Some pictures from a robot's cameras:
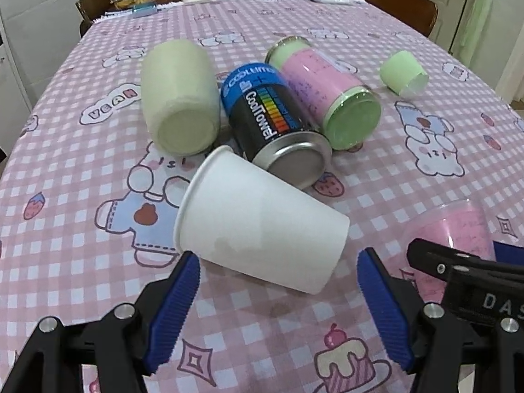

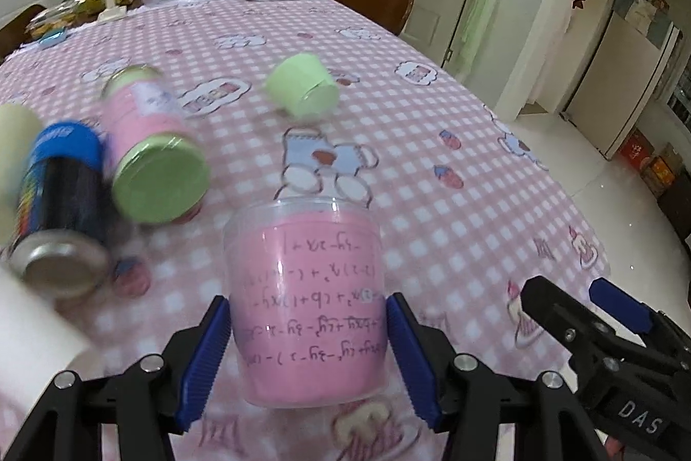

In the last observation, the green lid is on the left.
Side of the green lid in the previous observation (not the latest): right.
